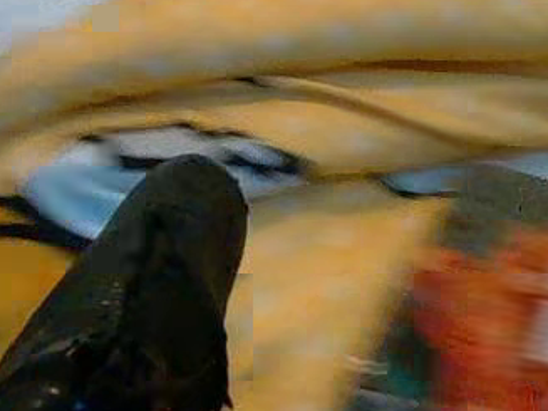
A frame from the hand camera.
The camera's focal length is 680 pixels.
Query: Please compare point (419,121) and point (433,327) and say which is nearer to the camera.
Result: Point (433,327).
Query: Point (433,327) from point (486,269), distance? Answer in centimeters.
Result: 3.2 cm.
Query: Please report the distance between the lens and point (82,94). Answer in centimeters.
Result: 29.5 cm.
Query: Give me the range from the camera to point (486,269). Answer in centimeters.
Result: 25.7 cm.
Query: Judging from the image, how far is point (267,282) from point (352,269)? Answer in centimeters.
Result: 3.4 cm.
